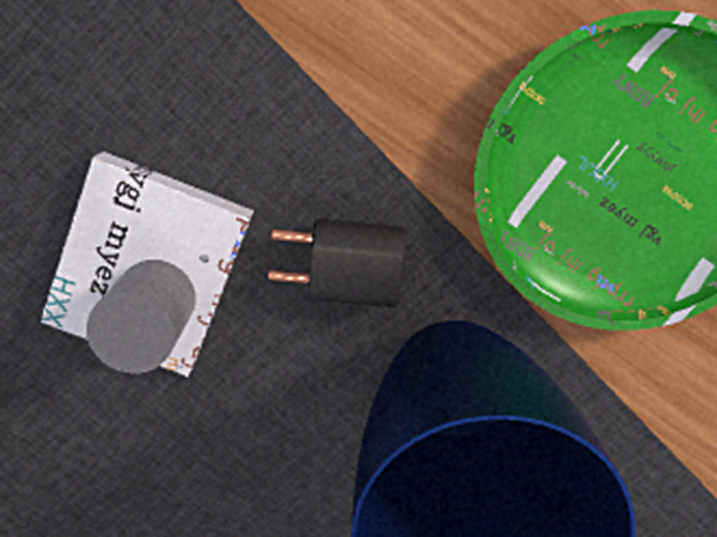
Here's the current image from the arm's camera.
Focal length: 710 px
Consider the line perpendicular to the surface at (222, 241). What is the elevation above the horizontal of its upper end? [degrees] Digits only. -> 90
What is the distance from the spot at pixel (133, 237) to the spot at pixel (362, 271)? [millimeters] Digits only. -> 101
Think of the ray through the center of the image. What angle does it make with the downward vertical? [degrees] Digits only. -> 21
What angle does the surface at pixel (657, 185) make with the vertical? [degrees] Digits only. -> 90
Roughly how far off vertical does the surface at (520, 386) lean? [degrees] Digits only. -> 4
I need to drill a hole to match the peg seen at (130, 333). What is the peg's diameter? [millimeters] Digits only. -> 35
